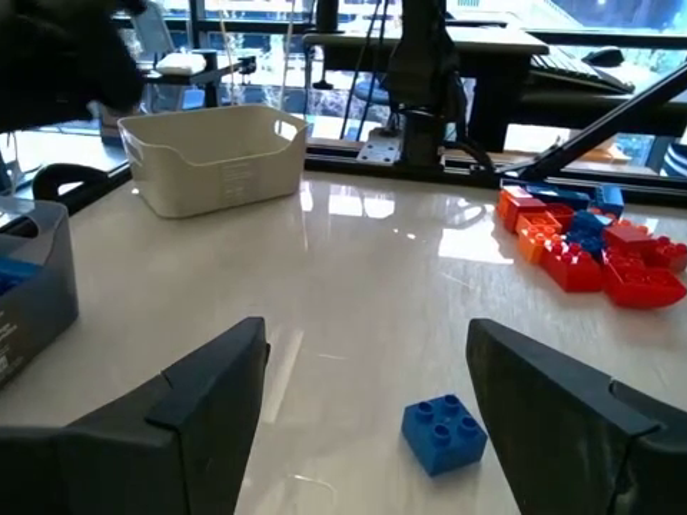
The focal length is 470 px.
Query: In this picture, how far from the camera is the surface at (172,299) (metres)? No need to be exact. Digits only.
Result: 0.36
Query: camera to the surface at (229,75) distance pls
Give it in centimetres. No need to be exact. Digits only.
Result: 220
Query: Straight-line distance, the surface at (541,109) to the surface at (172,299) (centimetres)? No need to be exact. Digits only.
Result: 80
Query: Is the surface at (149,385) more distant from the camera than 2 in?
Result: yes
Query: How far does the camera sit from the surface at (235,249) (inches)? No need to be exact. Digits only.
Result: 17
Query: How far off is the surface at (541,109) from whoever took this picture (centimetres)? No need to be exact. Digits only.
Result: 89
